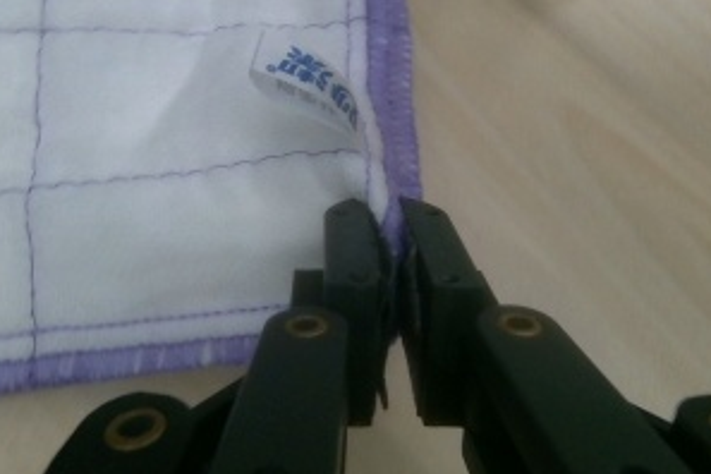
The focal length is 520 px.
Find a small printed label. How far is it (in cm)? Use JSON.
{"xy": [295, 77], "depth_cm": 10.4}
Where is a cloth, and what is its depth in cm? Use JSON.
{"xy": [80, 187], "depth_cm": 11.6}
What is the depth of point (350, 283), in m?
0.075
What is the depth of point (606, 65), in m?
0.150
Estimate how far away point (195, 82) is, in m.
0.132
